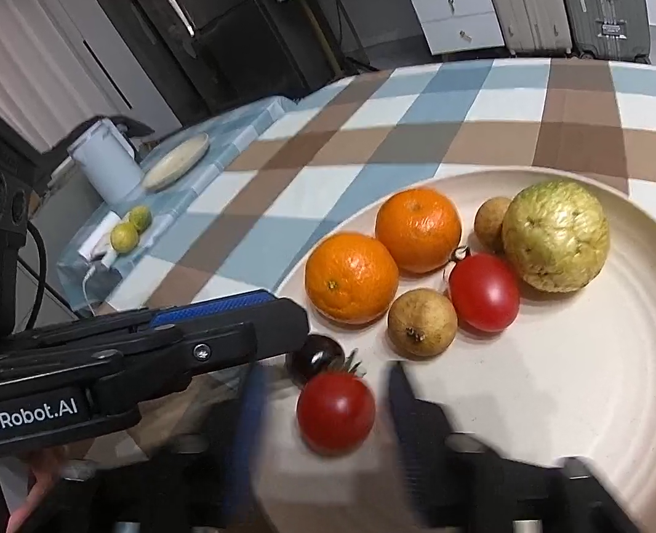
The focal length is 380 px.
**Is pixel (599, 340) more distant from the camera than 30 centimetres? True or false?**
false

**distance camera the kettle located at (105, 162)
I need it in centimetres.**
roughly 90.2 centimetres

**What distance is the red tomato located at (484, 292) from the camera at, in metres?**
roughly 0.138 metres

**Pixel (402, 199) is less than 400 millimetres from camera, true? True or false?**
true

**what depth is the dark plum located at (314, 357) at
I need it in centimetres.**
roughly 15.3 centimetres

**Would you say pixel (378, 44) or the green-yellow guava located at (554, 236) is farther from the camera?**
pixel (378, 44)

